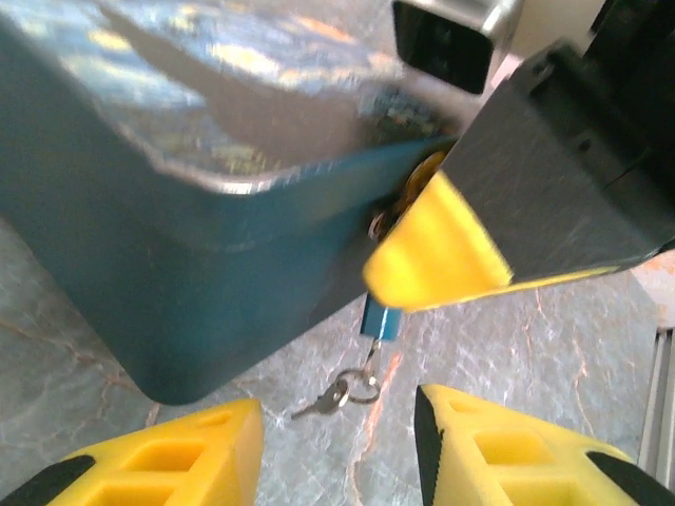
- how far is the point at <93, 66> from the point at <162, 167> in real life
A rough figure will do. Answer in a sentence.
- It comes to 4 centimetres.
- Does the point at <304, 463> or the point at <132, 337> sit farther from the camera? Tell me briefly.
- the point at <304, 463>
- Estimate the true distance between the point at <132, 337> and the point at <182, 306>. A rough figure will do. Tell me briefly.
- About 3 centimetres, straight-line.
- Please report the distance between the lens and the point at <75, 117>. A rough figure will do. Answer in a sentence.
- The depth is 8 centimetres.
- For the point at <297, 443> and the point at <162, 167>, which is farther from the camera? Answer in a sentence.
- I'd go with the point at <297, 443>.
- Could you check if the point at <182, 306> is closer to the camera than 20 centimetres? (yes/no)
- Yes
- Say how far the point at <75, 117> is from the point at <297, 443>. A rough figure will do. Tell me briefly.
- Close to 15 centimetres.
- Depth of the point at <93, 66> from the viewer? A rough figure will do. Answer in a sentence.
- It's roughly 9 centimetres from the lens.
